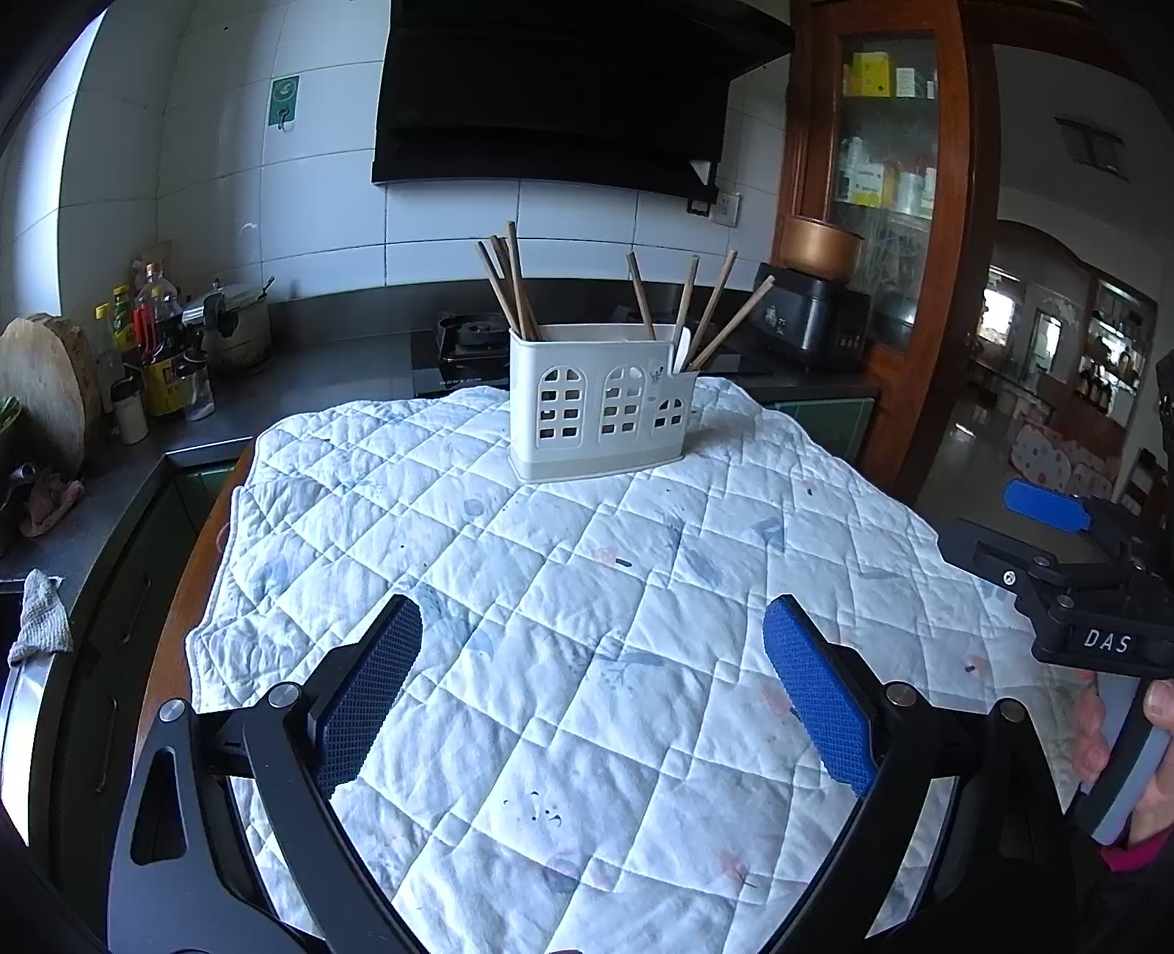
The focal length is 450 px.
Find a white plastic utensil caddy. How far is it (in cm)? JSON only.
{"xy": [596, 395], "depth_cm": 42.0}
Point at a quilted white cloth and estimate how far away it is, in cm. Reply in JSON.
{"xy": [593, 770], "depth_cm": 20.7}
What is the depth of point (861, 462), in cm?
114.5
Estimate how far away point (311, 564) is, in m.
0.32
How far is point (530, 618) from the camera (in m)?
0.30
